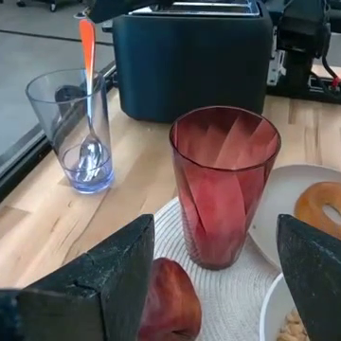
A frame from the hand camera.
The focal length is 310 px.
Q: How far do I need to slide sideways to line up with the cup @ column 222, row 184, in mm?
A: 15 mm right
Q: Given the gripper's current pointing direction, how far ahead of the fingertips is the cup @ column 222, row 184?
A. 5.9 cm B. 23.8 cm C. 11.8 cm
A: C.
